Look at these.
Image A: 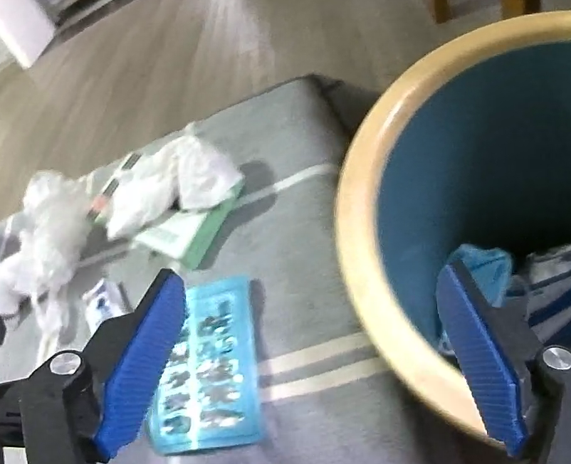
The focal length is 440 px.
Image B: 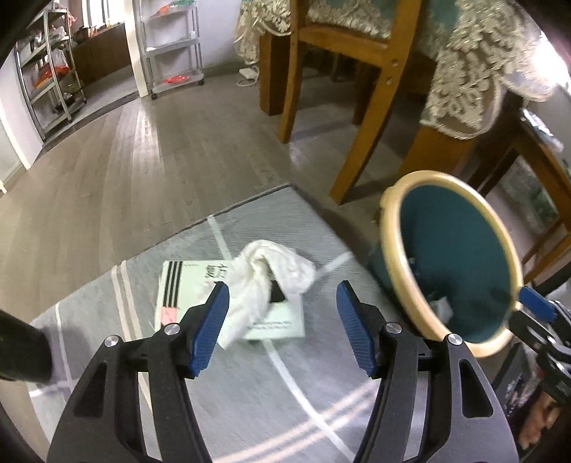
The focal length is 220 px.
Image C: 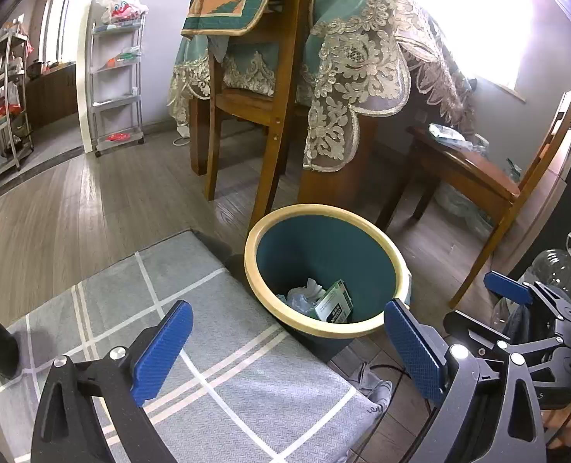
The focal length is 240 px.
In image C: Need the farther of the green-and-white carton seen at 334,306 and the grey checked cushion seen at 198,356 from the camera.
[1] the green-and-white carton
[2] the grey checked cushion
[1]
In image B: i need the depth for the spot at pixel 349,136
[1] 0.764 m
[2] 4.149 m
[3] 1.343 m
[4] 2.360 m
[1]
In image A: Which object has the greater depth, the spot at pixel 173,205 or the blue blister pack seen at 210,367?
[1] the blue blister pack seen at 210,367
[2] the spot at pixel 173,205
[2]
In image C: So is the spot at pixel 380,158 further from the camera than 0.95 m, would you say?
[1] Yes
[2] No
[1]
